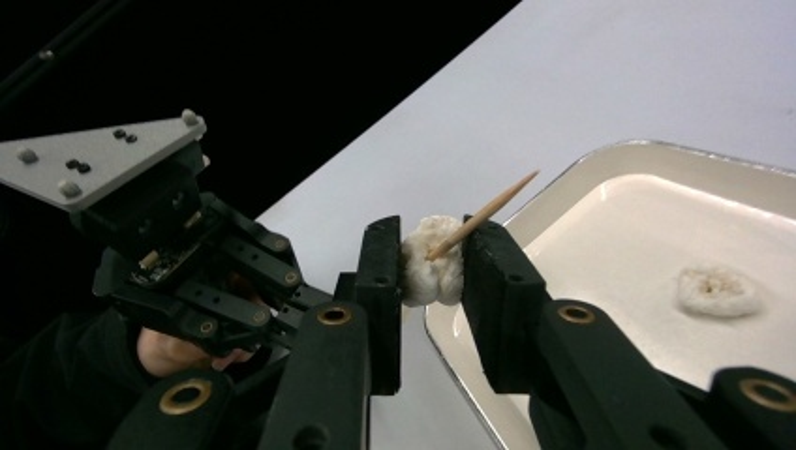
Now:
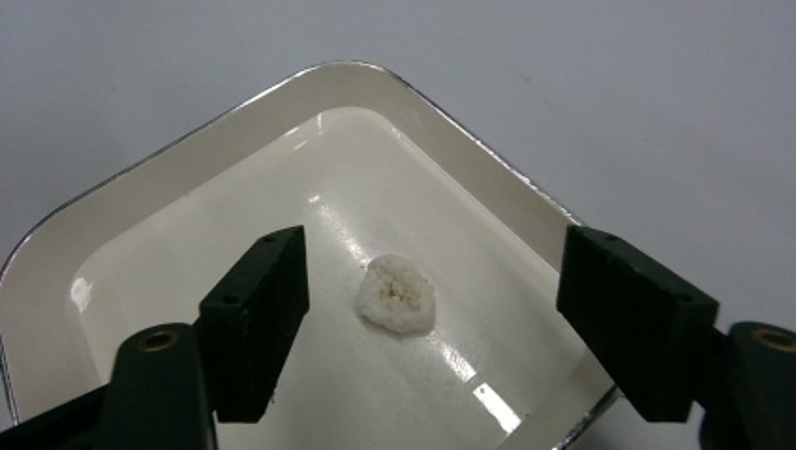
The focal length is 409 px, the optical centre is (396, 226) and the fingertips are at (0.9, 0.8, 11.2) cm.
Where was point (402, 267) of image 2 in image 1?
[714, 267]
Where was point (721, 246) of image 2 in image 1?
out of view
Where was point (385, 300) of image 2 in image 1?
[706, 294]
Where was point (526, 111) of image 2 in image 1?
out of view
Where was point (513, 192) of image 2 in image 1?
out of view
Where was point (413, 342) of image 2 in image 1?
[745, 324]
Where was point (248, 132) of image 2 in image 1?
[547, 210]
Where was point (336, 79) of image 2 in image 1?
[609, 158]
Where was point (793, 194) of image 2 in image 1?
out of view
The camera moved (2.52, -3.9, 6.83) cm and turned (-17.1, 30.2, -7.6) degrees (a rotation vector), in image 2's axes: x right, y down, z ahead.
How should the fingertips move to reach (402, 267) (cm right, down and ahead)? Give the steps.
Same point in image 1: (714, 267)
Lens distortion: small
Without the rotation = (714, 267) rotated by (17.1, -30.2, 7.6) degrees = (452, 167)
Disparity in y = 167 - 267 = -100 px
Pixels from centre = 167 - 226 = -59 px
Depth = (focal length × move down - pixels from centre × move ahead) / disparity = (409 × (-3.9) - (-59) × 6.83) / (-100) = (-1595.1 - (-402.97)) / (-100) = -1192.13 / (-100) = 11.9 cm
Right of the camera = (x - centre x) × depth / focal length = (402 - 396) × 11.9 / 409 = 0.2 cm
Down from the camera = (y - centre y) × depth / focal length = (267 - 226) × 11.9 / 409 = 1.2 cm
From the fingertips = (right, down, depth) - fingertips = (0.2, 1.2, 11.9) - (0.9, 0.8, 11.2) = (-0.7, 0.4, 0.7) cm
Between the fingers? maybe
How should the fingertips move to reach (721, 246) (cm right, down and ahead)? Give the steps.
Same point in image 1: out of view, so can't triangulate
Depth ≈ 12.7 cm
Right of the camera = (x - centre x) × depth / focal length = (721 - 396) × 12.7 / 409 = 10.1 cm
Down from the camera = (y - centre y) × depth / focal length = (246 - 226) × 12.7 / 409 = 0.6 cm
From the fingertips = (right, down, depth) - fingertips = (10.1, 0.6, 12.7) - (0.9, 0.8, 11.2) = (9.2, -0.2, 1.5) cm
Between the fingers? no
